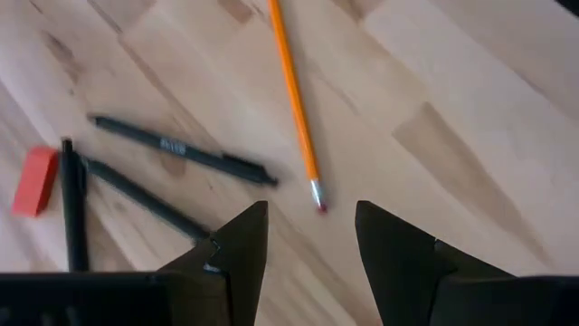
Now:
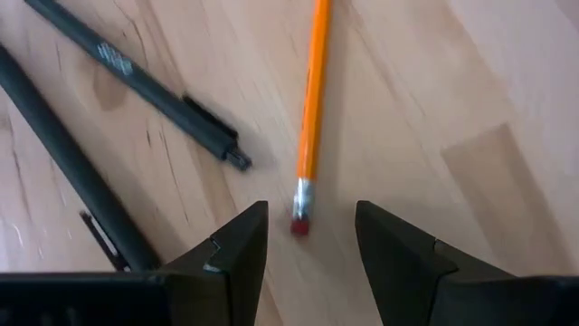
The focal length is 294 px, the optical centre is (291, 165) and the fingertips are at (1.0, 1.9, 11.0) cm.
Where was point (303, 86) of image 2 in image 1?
[294, 123]
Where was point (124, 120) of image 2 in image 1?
[191, 181]
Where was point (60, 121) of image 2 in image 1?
[153, 196]
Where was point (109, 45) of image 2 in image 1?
[167, 138]
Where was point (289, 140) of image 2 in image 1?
[296, 159]
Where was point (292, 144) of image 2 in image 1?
[299, 160]
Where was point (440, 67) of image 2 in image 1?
[374, 77]
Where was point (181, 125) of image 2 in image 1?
[228, 171]
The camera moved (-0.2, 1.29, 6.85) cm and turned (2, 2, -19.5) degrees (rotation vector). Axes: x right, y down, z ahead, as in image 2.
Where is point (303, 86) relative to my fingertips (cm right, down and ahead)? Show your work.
Match in image 1: (294, 123)
Lens distortion: small
Without the rotation = (294, 123) rotated by (-2, -2, 19.5) degrees = (296, 135)
Disparity in y = 135 - 86 = 49 px
Pixels from centre = 135 - 165 = -30 px
Depth = (focal length * move down - pixels from centre * move ahead) / disparity = (294 * 1.29 - (-30) * 6.85) / 49 = (379.26 - (-205.5)) / 49 = 584.76 / 49 = 11.9 cm
Right of the camera = (x - centre x) * depth / focal length = (303 - 291) * 11.9 / 294 = 0.5 cm
Down from the camera = (y - centre y) * depth / focal length = (86 - 165) * 11.9 / 294 = -3.2 cm
From the fingertips = (right, down, depth) - fingertips = (0.5, -3.2, 11.9) - (1.0, 1.9, 11.0) = (-0.5, -5.1, 0.9) cm
Would closing now pinch that exact spot? no
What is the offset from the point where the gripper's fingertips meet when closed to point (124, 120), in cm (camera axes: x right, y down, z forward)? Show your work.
Match in image 1: (191, 181)
Lens distortion: small
Without the rotation = (191, 181) rotated by (-2, -2, 19.5) degrees = (178, 155)
Disparity in x = 178 - 124 = 54 px
Pixels from centre = 178 - 291 = -113 px
Depth = (focal length * move right - pixels from centre * move ahead) / disparity = (294 * (-0.2) - (-113) * 6.85) / 54 = (-58.8 - (-774.05)) / 54 = 715.25 / 54 = 13.2 cm
Right of the camera = (x - centre x) * depth / focal length = (124 - 291) * 13.2 / 294 = -7.5 cm
Down from the camera = (y - centre y) * depth / focal length = (120 - 165) * 13.2 / 294 = -2.0 cm
From the fingertips = (right, down, depth) - fingertips = (-7.5, -2.0, 13.2) - (1.0, 1.9, 11.0) = (-8.5, -3.9, 2.2) cm
Would closing now pinch that exact spot? no
